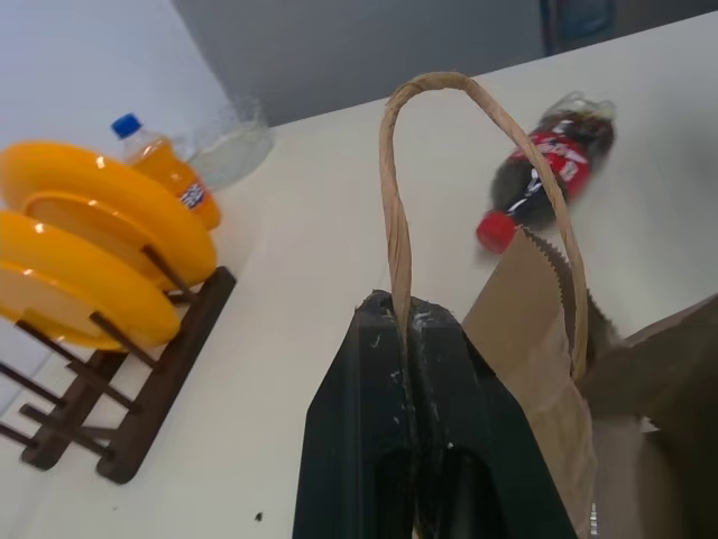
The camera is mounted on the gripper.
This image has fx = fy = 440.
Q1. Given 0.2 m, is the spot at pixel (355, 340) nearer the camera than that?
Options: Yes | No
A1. Yes

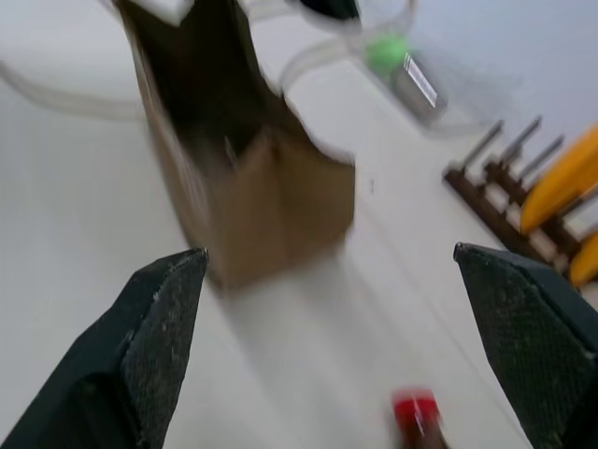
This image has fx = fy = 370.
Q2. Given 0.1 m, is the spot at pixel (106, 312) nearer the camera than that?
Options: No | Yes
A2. Yes

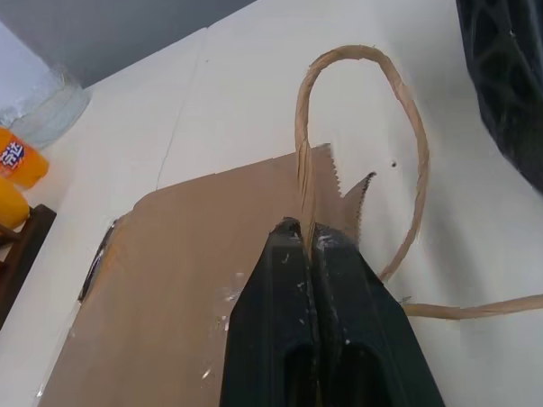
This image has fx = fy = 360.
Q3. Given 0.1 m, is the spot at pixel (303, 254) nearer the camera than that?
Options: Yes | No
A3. Yes

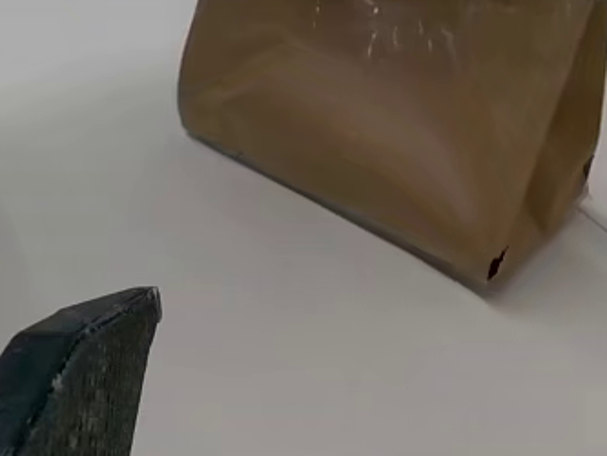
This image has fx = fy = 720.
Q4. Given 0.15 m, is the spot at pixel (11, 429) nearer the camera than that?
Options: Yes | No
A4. Yes

